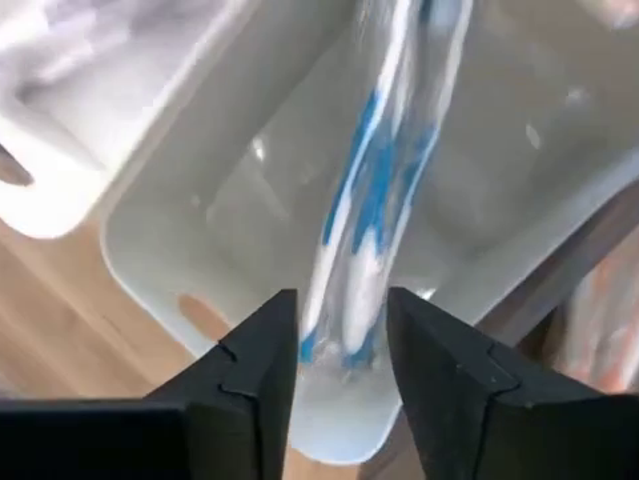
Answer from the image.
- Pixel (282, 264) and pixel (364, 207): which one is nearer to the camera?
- pixel (364, 207)
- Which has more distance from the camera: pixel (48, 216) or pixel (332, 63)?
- pixel (332, 63)
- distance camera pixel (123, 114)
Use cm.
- about 23.1cm
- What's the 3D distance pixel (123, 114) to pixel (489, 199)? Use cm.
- about 19.5cm
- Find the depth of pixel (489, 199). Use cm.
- about 21.1cm
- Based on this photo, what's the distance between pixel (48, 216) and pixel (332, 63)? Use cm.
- about 14.6cm
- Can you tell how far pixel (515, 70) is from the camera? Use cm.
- about 19.8cm
